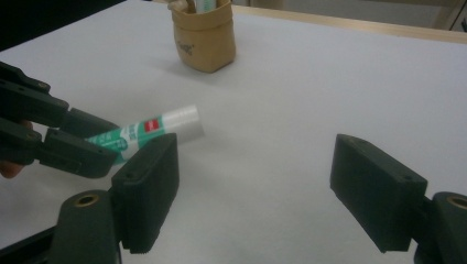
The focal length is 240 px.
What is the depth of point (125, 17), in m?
0.503
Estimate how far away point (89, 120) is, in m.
0.178
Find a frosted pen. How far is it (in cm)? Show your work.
Location: (126, 140)
Endpoints: (109, 149), (200, 119)
Apparent size = √((200 - 109)² + (149 - 119)²) = 96 px
Actual size ≈ 6.6 cm
Depth = focal length · actual size / apparent size = 240 · 6.6 / 96 = 16.5 cm
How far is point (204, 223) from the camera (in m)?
0.176
